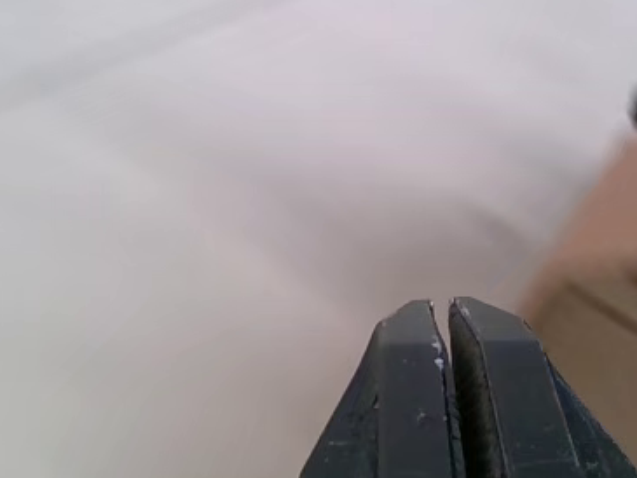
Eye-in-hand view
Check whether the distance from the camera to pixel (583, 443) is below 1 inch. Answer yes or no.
No.

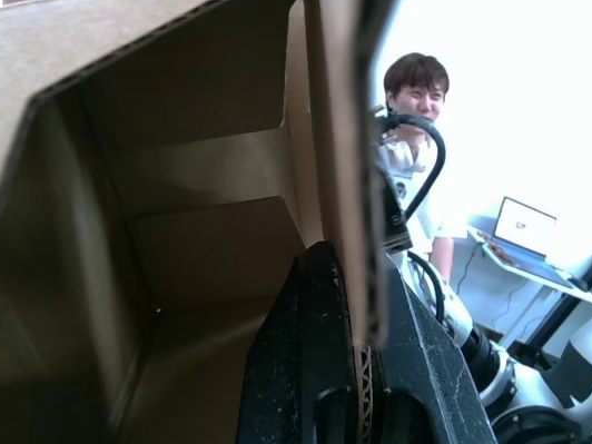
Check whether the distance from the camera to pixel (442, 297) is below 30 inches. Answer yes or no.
Yes.

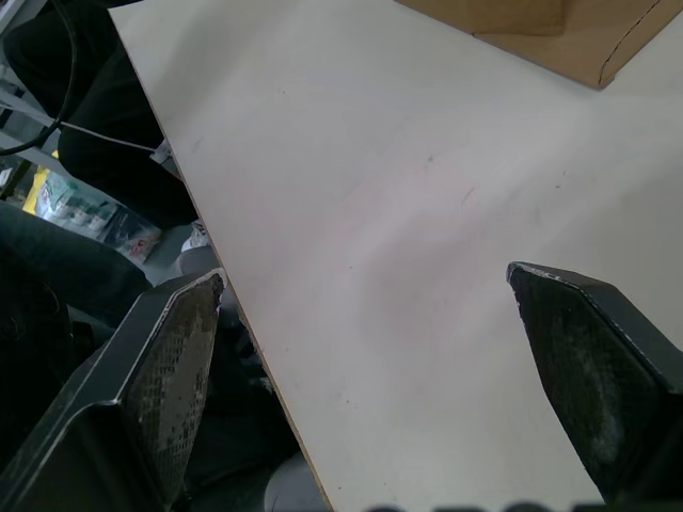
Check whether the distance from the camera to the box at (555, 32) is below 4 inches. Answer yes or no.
No.

